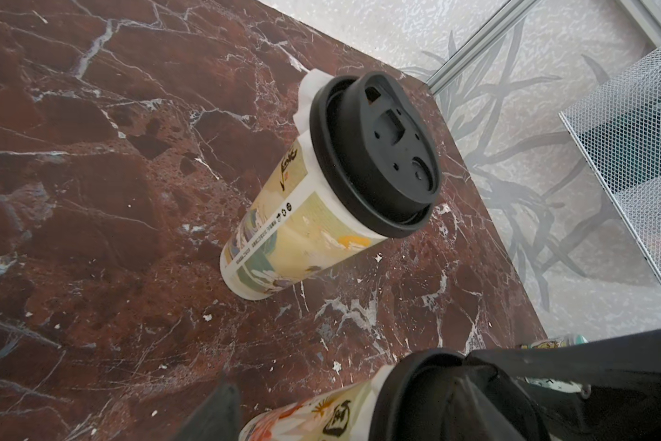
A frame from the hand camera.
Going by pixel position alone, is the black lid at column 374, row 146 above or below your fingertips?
Above.
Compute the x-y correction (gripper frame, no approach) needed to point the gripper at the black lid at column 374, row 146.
Right by 15 millimeters, then up by 52 millimeters.
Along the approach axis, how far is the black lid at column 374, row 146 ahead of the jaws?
82 millimeters.
